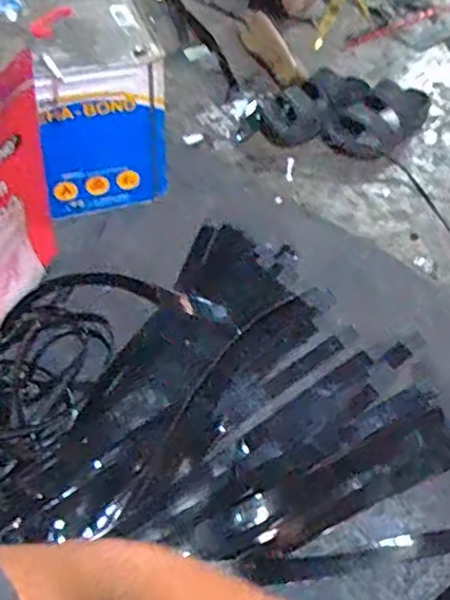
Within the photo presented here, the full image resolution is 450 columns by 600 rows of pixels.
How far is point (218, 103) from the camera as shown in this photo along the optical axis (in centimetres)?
121.6

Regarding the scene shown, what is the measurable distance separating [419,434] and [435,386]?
0.261ft

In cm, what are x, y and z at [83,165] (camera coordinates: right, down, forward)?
(-21.4, -20.5, 94.3)

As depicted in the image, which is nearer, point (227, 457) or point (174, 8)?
point (227, 457)

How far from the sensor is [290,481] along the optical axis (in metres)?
0.795

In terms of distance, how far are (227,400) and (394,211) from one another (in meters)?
0.498

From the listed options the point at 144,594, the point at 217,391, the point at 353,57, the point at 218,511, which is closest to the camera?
the point at 144,594

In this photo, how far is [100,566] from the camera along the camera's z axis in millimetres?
401

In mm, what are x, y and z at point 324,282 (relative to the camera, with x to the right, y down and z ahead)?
(157, -27, 955)

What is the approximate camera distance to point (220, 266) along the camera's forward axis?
0.962 m

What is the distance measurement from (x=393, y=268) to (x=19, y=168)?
581mm

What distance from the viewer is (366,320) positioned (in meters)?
0.922

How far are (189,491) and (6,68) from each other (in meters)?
0.534

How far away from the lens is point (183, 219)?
1045 mm

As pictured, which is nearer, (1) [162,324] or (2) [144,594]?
(2) [144,594]

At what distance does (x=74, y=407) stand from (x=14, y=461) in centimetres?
9.6

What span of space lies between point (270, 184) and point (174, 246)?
0.721 feet

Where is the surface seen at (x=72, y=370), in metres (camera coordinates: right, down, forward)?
(-0.206, 0.097, 0.839)

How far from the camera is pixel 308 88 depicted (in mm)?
1234

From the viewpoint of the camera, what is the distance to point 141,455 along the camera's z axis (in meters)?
0.781

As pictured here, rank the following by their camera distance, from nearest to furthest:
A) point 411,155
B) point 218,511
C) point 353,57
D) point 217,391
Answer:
point 218,511
point 217,391
point 411,155
point 353,57

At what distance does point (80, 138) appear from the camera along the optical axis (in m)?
0.902

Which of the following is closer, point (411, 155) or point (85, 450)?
point (85, 450)
